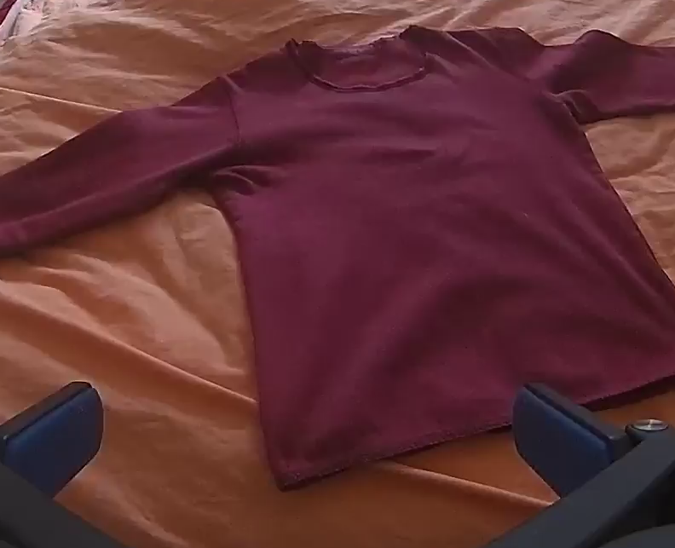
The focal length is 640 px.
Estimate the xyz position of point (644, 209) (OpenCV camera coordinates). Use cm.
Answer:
(32.5, -6.4, 61.7)

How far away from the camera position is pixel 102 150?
648 mm

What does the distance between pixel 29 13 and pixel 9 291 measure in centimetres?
85.1

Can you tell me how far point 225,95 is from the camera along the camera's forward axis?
0.731 metres

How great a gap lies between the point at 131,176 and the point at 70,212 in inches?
3.01

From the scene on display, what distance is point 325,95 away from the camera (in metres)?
0.725

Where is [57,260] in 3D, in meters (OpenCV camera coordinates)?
(-0.267, -0.011, 0.571)

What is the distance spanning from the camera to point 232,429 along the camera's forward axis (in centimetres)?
46.8

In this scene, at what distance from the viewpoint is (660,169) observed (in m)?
0.658

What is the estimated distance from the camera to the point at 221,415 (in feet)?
1.556

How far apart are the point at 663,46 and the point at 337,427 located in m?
0.706

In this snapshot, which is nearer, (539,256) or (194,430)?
(194,430)

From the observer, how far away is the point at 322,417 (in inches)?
18.45

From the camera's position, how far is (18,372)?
47.2cm

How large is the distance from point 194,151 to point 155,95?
0.131 metres

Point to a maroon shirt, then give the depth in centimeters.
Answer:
[420,227], 60.0 centimeters

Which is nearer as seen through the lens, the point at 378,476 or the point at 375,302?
the point at 378,476

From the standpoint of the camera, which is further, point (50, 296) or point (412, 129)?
point (412, 129)
